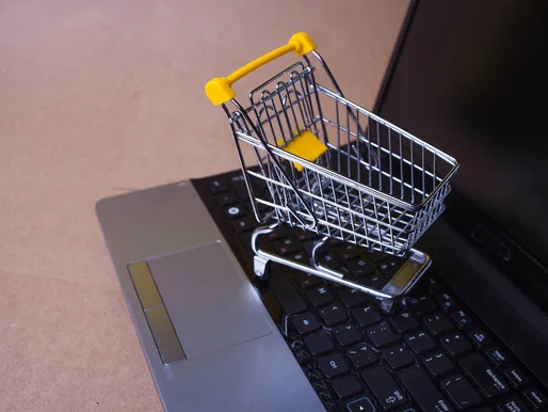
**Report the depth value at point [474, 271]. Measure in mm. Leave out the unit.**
623

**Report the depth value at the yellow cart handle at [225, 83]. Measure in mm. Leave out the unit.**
562

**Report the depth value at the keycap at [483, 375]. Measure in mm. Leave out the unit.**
571

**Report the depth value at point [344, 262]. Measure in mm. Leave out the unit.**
636

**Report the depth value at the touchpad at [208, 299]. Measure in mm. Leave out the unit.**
615

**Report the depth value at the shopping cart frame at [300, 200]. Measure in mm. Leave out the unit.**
589

